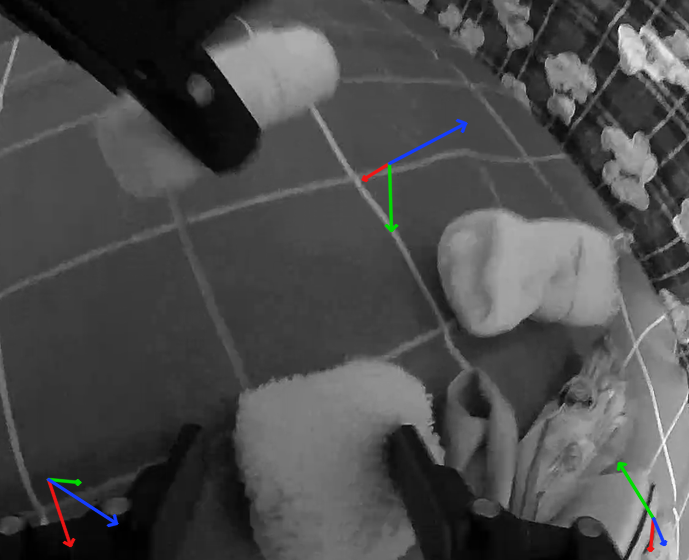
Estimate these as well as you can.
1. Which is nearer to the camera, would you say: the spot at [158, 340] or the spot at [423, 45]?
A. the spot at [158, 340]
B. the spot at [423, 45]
A. the spot at [158, 340]
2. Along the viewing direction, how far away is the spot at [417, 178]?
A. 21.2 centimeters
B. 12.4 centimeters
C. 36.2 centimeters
A. 21.2 centimeters
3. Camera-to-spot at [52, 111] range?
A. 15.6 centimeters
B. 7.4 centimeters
A. 15.6 centimeters
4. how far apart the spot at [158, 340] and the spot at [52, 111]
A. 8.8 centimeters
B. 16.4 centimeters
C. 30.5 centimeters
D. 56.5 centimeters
B. 16.4 centimeters
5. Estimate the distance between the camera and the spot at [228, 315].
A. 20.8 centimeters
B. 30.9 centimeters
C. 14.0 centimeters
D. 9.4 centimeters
C. 14.0 centimeters
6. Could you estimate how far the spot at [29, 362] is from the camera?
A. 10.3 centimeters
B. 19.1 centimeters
A. 10.3 centimeters
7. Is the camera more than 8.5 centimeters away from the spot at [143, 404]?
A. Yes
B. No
A. Yes
